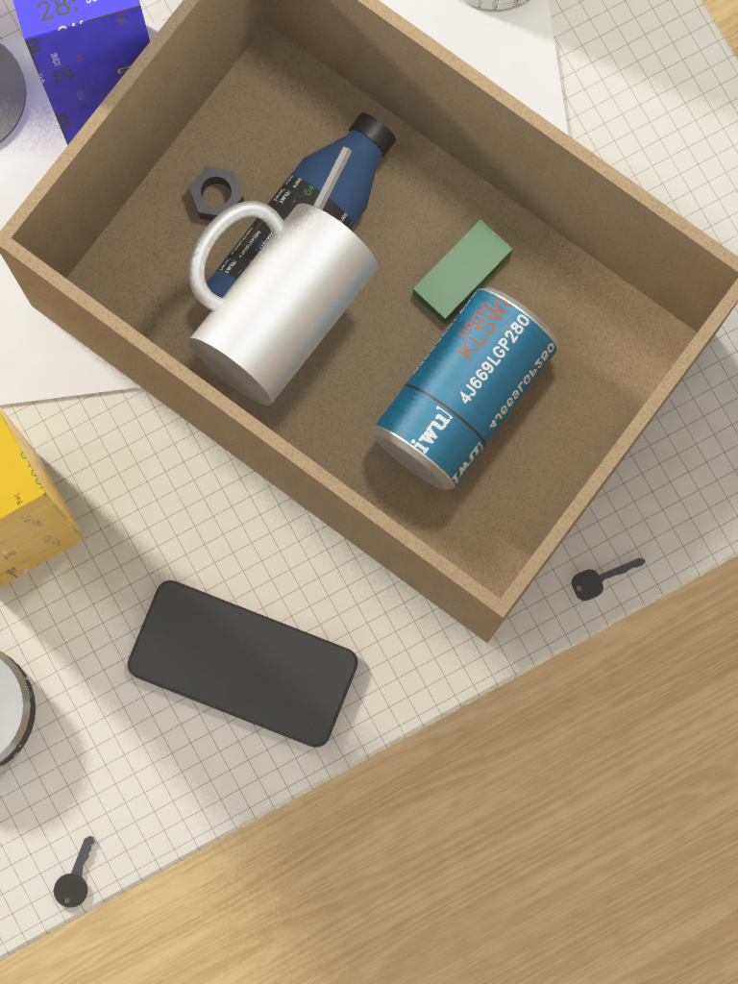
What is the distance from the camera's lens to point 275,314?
4.773ft

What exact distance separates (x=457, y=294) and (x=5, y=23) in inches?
14.40

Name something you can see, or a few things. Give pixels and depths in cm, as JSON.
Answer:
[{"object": "key", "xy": [74, 879], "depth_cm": 151.7}]

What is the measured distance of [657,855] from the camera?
212.8 centimetres

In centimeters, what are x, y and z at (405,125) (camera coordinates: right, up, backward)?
(2.4, 24.9, -159.3)

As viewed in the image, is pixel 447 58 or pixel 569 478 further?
pixel 569 478

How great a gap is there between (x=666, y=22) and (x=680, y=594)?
0.698 metres

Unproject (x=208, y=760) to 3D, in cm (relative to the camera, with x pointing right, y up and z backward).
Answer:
(-10.5, -17.5, -153.3)

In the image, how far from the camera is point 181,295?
61.99 inches

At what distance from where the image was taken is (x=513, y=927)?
211.7 cm

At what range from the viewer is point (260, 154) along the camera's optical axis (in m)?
1.590

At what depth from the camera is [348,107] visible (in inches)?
62.80

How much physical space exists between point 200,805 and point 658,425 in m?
0.395

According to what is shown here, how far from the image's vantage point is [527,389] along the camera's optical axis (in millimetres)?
1529

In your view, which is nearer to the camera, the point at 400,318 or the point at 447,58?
the point at 447,58

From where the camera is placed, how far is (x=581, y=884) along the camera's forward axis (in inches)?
83.60

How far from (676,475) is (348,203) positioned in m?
0.283

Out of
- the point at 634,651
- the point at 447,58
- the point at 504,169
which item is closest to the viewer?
the point at 447,58
